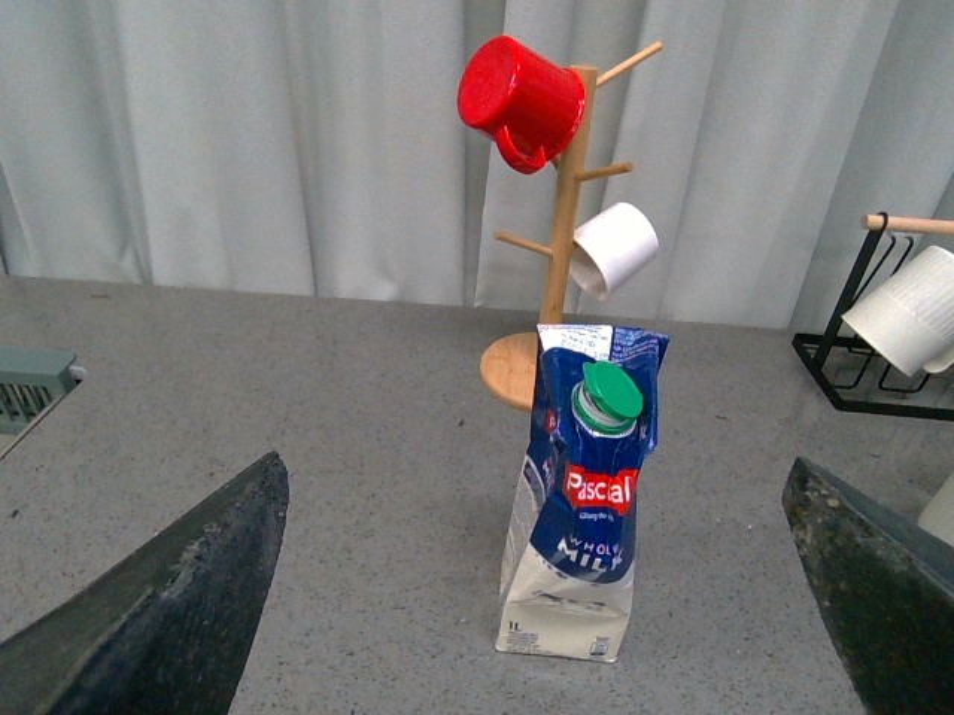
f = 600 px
Q: my fingertips and the red mug, less than 200 mm apart?
A: No
